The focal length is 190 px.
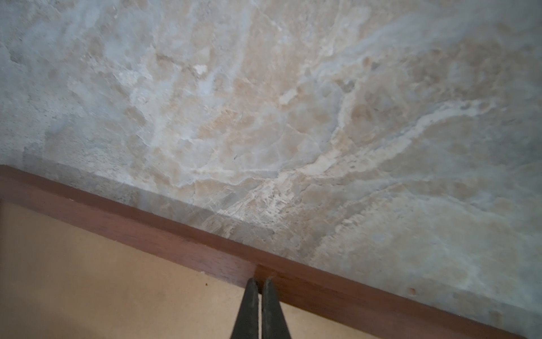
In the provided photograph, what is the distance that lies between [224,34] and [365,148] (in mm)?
98

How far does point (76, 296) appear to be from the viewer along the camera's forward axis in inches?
5.27

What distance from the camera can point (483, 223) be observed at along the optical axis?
92 mm

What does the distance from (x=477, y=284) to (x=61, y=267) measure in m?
0.253

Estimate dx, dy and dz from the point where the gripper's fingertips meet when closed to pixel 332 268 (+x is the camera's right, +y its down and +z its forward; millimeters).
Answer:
(40, -5, 11)

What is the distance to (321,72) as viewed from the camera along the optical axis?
0.101 metres

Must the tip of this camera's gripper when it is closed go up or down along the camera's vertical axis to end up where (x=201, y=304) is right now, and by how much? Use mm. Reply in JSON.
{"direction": "down", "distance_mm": 20}

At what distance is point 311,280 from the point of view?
0.309 ft

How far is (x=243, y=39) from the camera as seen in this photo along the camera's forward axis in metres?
0.106

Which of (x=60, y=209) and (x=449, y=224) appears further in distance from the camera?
(x=60, y=209)

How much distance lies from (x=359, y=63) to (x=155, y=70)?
11.7cm

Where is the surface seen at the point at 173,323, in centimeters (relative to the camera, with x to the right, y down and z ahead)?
(-5.6, 8.4, 12.1)

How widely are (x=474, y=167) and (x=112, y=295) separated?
22.2cm

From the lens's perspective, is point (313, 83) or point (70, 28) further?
point (70, 28)

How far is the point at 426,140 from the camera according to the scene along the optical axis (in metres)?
0.094

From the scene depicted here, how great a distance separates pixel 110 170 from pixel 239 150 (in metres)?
0.089

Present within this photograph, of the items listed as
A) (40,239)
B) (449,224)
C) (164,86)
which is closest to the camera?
(449,224)

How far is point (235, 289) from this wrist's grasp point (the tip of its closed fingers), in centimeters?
2.5

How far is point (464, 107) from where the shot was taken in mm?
91

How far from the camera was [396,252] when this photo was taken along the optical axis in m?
0.099

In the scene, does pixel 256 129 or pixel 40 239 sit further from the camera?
pixel 40 239

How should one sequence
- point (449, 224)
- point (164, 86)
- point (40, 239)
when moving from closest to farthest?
1. point (449, 224)
2. point (164, 86)
3. point (40, 239)

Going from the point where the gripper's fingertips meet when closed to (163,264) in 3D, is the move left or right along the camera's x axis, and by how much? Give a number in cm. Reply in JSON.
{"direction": "left", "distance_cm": 6.1}

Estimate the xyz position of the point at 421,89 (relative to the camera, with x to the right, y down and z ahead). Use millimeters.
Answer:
(78, -43, 93)

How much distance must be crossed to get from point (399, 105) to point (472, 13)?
0.047m

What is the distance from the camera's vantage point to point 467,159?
0.301 feet

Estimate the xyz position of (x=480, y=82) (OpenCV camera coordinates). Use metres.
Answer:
(0.102, -0.044, 0.089)
